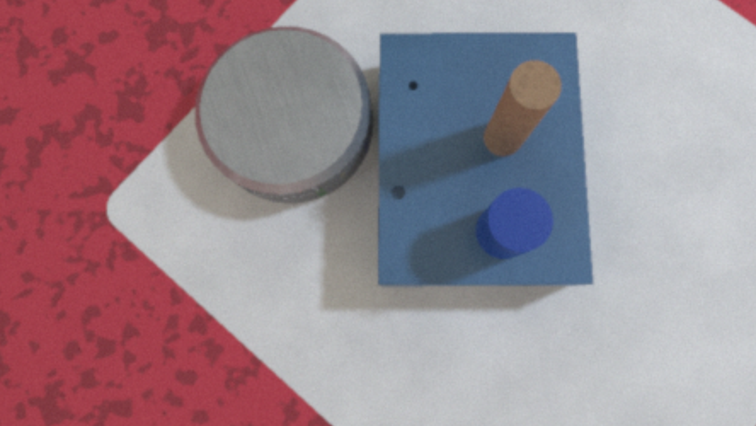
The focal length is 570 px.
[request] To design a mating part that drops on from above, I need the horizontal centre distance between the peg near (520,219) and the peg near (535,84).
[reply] 44 mm
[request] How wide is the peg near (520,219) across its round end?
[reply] 25 mm
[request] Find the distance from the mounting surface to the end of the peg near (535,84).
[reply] 66 mm
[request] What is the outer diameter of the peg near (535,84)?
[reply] 18 mm
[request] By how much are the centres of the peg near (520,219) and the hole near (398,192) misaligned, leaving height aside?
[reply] 50 mm
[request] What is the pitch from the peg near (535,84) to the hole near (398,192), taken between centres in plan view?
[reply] 55 mm
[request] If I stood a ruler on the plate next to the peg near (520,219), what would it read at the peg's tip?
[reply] 39 mm
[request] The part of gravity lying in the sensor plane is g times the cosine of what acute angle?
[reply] 81°
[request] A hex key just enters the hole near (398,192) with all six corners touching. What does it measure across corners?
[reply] 7 mm
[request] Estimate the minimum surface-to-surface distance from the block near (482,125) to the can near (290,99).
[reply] 4 mm
